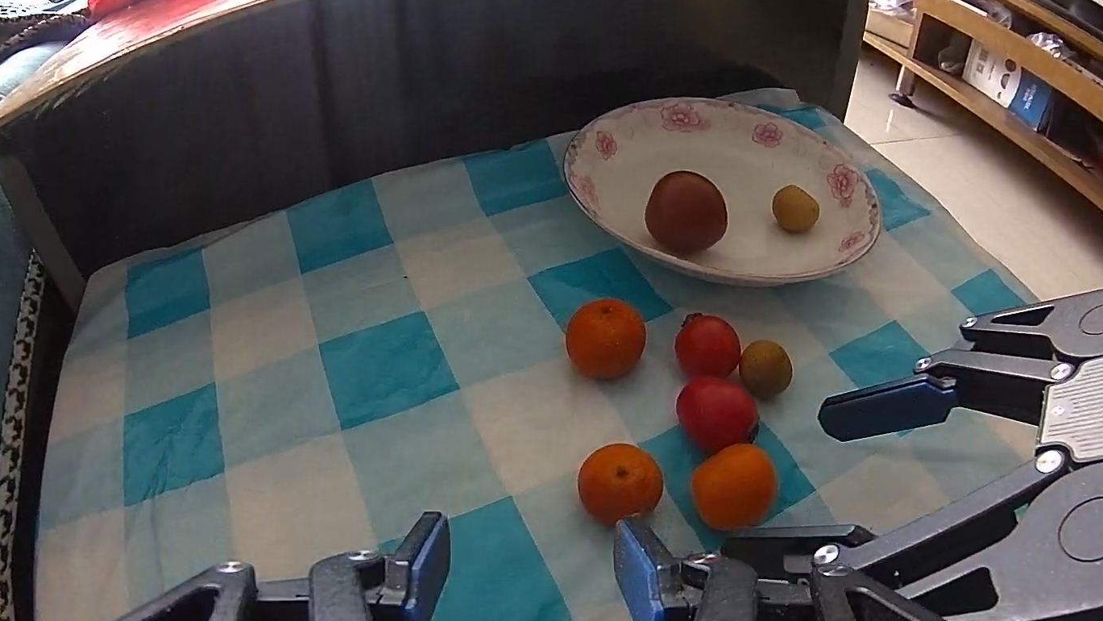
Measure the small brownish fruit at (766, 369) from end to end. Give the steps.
Actual span ≈ 2.6 cm
Edge pixels: (766, 339), (766, 399)
Span in pixels = 399 - 339 = 60 px
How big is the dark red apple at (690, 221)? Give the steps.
Actual span ≈ 4.2 cm
Edge pixels: (660, 178), (709, 247)
Span in pixels = √((709 - 660)² + (247 - 178)²) = 85 px
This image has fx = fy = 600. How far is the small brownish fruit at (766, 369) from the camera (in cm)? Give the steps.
Depth = focal length × actual span / span in pixels = 600 × 2.6 / 60 = 26.0 cm
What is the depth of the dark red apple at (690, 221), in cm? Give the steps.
Depth = focal length × actual span / span in pixels = 600 × 4.2 / 85 = 29.6 cm
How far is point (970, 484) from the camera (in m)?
0.214
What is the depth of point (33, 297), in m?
0.267
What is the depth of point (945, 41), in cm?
94.7
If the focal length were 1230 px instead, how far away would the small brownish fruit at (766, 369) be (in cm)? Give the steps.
Depth = focal length × actual span / span in pixels = 1230 × 2.6 / 60 = 53.3 cm
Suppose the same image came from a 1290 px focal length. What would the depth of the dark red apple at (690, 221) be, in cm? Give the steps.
Depth = focal length × actual span / span in pixels = 1290 × 4.2 / 85 = 63.7 cm
